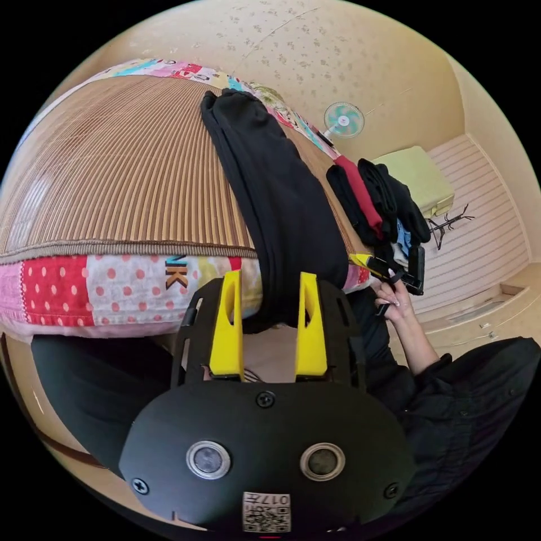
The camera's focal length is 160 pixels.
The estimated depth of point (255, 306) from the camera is 23 cm.
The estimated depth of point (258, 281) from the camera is 22 cm.
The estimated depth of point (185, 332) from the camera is 7 cm.
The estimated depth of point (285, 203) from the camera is 26 cm.
